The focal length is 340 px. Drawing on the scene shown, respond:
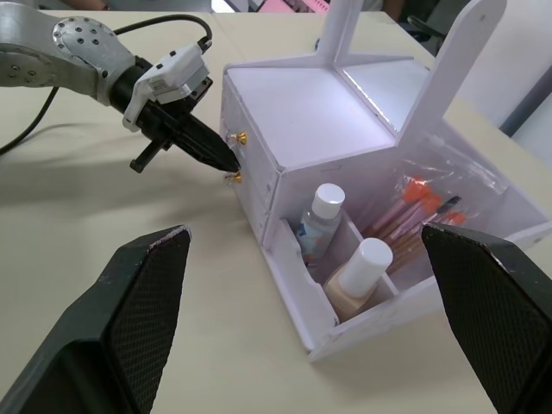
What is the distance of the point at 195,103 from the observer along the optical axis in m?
0.32

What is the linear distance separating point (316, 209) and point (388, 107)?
147 mm

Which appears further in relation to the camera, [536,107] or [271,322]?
[536,107]

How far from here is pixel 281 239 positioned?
30.9 cm

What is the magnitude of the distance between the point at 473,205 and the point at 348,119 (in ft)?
0.46

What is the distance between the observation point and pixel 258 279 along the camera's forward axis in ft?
1.10

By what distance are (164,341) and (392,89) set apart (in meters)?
0.36

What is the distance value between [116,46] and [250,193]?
0.603ft

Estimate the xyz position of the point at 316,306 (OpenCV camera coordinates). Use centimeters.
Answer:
(3.2, 8.1, 26.9)

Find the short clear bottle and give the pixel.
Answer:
[316, 224]

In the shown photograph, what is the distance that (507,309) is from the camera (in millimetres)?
67

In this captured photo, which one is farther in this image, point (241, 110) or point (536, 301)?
point (241, 110)

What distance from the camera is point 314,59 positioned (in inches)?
15.06

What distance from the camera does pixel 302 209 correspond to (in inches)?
12.05

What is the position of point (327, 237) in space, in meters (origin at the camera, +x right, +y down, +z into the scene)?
(0.043, 0.028, 0.288)

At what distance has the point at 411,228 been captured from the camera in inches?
12.56

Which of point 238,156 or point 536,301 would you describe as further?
point 238,156

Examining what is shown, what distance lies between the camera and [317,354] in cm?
27.7
